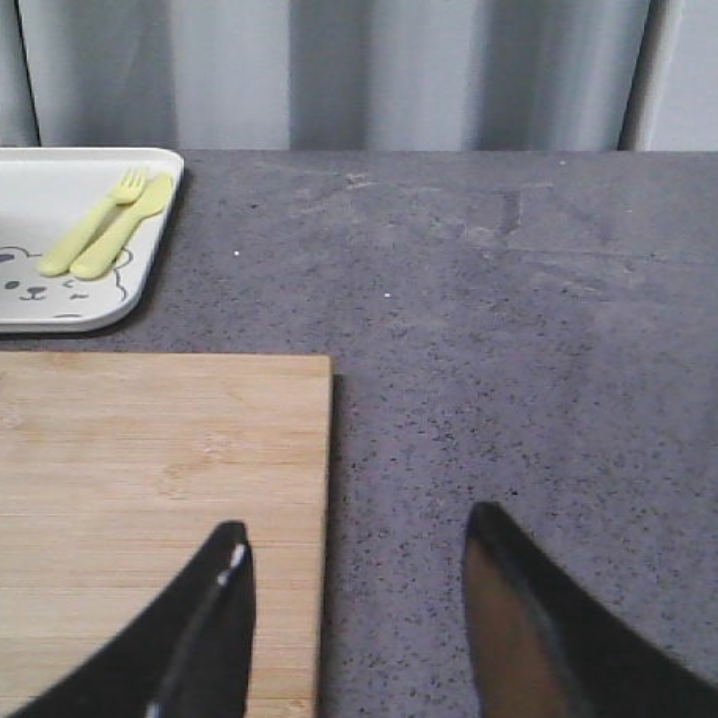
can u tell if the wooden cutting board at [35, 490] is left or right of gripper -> Left.
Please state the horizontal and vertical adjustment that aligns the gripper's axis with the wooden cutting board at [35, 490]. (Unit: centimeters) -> Left by 14.2cm, then down by 10.3cm.
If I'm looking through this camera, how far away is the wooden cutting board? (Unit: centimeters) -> Around 34.1cm.
